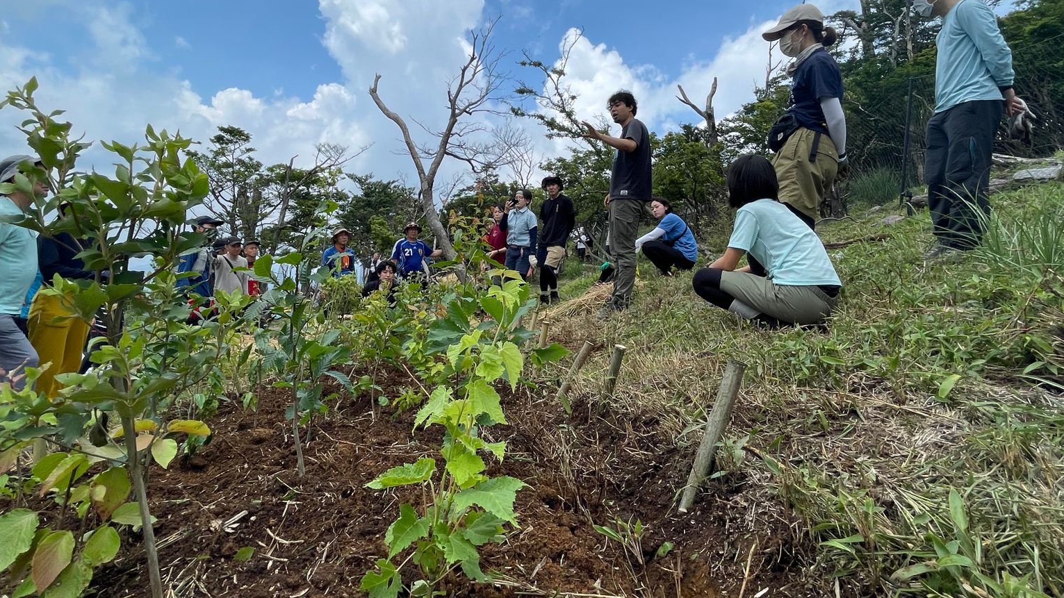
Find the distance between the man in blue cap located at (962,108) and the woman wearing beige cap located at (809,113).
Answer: They're about 0.9 m apart.
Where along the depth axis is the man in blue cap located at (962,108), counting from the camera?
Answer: Maybe 4.3 m.
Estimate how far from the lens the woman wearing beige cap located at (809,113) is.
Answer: 4.6 m from the camera.
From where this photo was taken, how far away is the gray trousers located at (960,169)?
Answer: Close to 4.3 m.
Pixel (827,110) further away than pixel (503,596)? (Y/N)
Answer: Y
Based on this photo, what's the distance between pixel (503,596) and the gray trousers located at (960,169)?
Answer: About 3.8 m, straight-line.
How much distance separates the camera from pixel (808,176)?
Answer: 4.6 m or so.
